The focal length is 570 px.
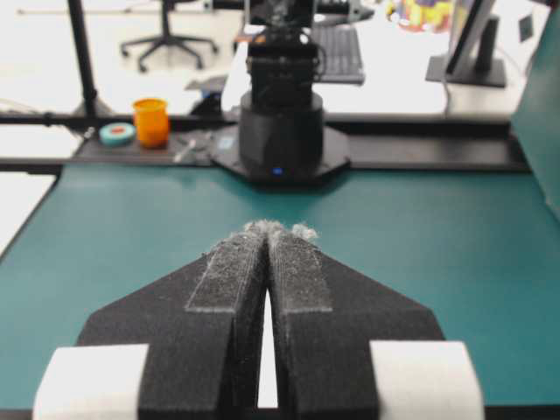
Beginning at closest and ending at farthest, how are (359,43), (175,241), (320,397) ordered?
1. (320,397)
2. (175,241)
3. (359,43)

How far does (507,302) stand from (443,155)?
0.365 metres

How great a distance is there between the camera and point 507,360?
0.511 meters

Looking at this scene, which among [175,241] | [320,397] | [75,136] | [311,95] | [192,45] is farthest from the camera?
[192,45]

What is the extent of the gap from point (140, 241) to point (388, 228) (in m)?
0.302

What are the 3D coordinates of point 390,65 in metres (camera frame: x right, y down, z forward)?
(0.270, -0.361, 1.342)

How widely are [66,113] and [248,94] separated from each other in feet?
1.205

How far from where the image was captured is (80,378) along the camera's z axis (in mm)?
76

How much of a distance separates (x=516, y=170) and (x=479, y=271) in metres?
0.296

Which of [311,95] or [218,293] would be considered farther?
[311,95]

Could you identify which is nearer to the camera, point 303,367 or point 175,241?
point 303,367

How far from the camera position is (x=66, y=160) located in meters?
0.851

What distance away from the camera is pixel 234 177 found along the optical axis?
2.701ft

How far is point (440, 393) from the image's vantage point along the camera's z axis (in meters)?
0.075

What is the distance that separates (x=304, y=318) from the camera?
84 mm

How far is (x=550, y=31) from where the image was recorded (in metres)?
0.768

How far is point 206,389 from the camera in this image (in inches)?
3.02

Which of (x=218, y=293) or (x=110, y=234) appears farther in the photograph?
(x=110, y=234)

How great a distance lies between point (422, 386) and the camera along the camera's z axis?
7.6 centimetres

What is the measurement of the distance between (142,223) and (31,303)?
6.97 inches

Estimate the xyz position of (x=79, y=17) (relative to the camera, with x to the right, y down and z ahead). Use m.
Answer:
(-0.328, -0.333, 0.944)

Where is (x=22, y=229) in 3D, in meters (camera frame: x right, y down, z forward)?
(-0.308, 0.014, 0.689)

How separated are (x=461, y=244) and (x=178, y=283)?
621 millimetres
